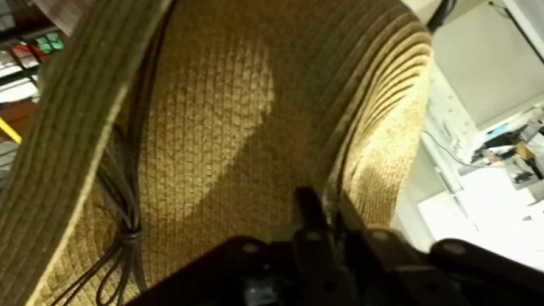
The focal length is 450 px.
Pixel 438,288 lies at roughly 9.9 cm from the camera.
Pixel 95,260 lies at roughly 19.0 cm from the camera.
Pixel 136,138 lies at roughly 18.1 cm from the camera.
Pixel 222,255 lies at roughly 11.5 cm from the camera.
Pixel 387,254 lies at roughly 12.0 cm from the camera.
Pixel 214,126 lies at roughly 18.3 cm from the camera.
